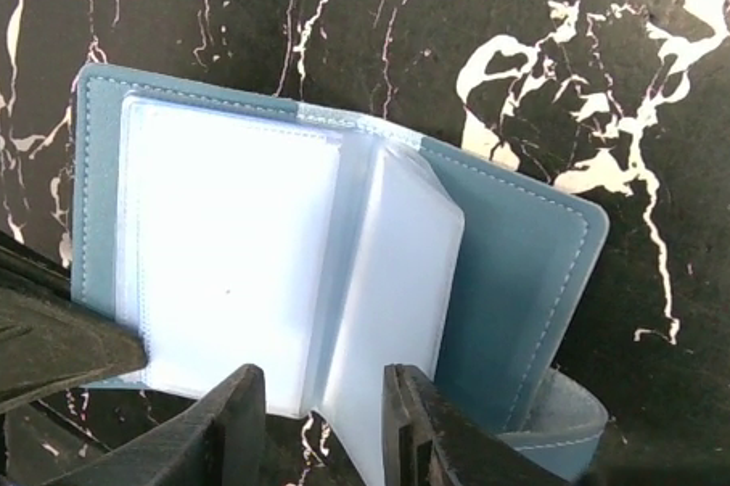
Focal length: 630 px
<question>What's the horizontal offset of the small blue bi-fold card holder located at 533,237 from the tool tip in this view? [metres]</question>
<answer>0.052 metres to the right</answer>
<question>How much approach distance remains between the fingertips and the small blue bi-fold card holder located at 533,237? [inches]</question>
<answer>about 1.2 inches</answer>
